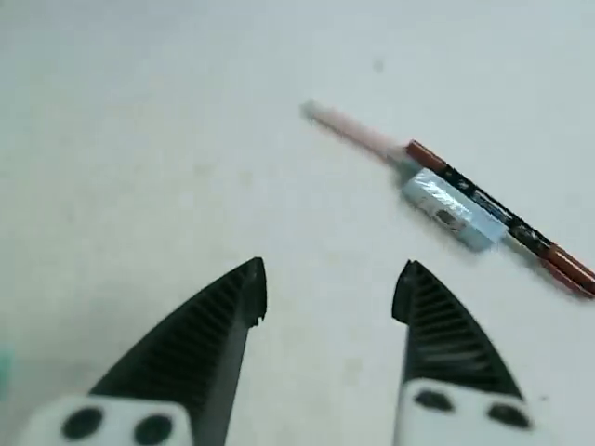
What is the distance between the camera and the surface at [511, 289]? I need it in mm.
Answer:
262 millimeters or so.
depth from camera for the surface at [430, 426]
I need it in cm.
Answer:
It's roughly 7.3 centimeters from the lens.
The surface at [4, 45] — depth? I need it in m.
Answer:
I'd say 0.309 meters.
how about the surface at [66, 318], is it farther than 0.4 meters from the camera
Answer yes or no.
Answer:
no
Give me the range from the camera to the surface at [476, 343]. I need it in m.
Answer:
I'd say 0.097 meters.
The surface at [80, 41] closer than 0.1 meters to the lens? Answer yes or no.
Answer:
no
